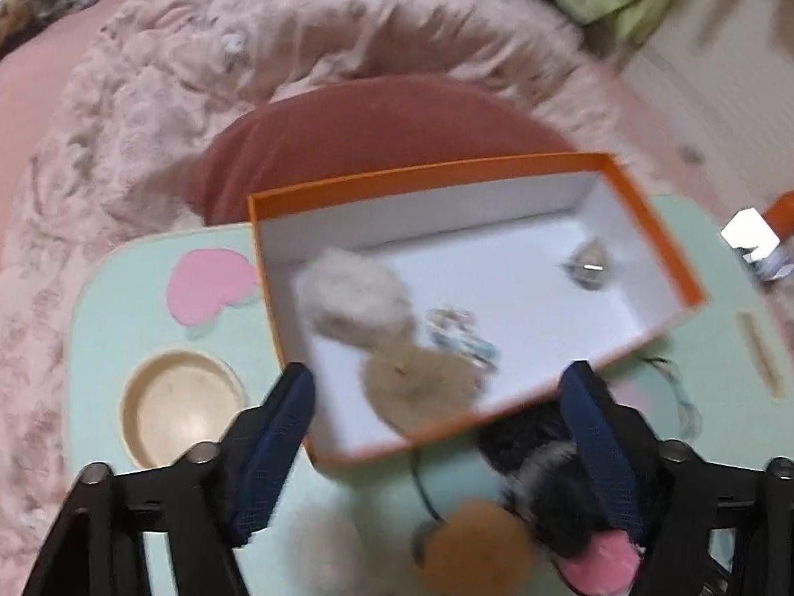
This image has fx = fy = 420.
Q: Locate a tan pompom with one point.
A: (419,380)
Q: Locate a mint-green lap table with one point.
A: (104,313)
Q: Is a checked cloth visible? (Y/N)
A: N.
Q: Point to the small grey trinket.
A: (590,266)
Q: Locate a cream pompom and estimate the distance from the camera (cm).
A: (355,300), 20 cm
